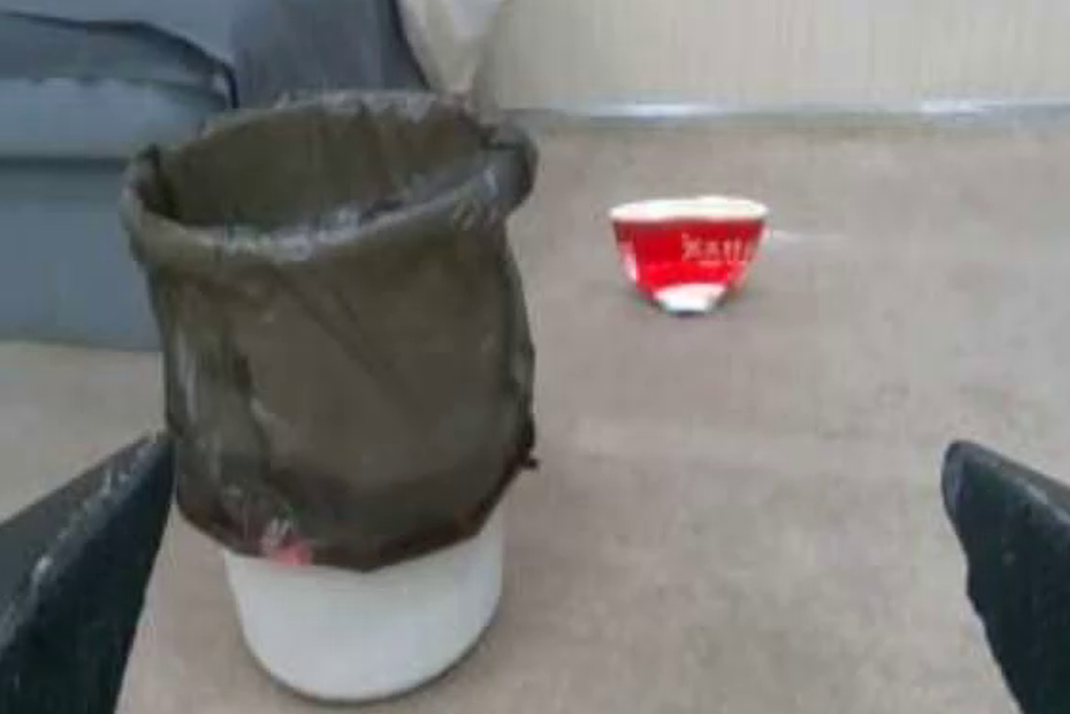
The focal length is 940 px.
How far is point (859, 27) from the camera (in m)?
1.41
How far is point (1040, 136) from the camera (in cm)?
129.7
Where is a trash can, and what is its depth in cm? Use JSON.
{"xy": [339, 383], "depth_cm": 50.8}
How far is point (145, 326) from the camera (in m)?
1.04
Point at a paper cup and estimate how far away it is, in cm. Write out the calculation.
Location: (686, 252)
Edge pixels: (621, 259), (756, 252)
Span in pixels = sqrt((756 - 621)**2 + (259 - 252)**2) = 135 px
Real span ~ 14.0 cm
Distance from the camera = focal length * real span / span in pixels = 940 * 14.0 / 135 = 97.5 cm
